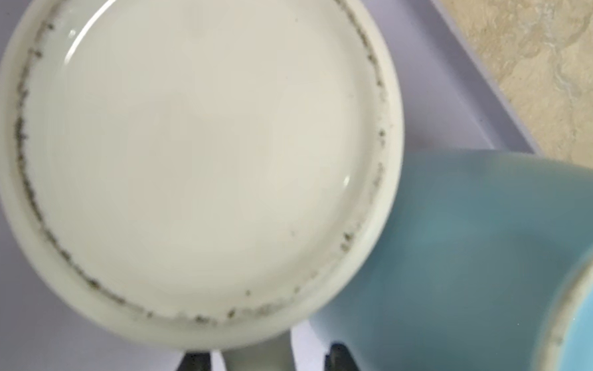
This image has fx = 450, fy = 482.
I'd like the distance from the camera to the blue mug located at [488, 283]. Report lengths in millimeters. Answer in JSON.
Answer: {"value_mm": 82}
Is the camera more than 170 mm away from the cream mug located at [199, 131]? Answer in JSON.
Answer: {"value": false}
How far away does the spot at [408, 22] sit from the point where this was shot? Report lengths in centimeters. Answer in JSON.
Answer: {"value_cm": 17.5}
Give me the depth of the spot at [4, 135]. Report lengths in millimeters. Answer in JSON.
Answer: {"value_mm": 74}
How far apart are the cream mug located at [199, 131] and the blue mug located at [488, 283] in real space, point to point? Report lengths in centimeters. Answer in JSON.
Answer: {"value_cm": 5.7}
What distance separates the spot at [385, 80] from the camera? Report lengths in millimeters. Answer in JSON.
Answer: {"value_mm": 89}
